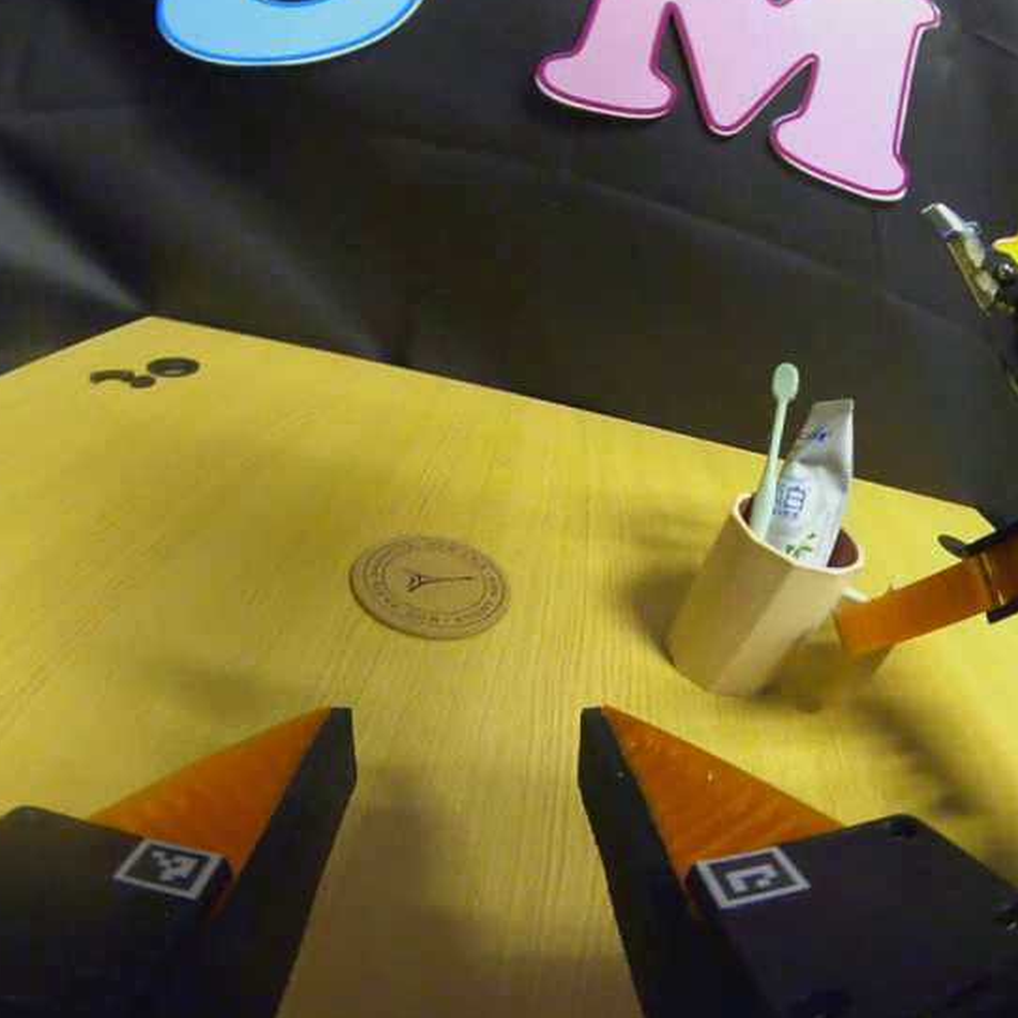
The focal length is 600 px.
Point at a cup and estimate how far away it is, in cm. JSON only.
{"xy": [759, 601], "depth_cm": 24.3}
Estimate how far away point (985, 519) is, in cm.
60.7
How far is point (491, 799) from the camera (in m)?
0.200
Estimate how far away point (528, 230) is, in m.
0.521
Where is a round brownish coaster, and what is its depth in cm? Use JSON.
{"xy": [427, 583], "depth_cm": 32.3}
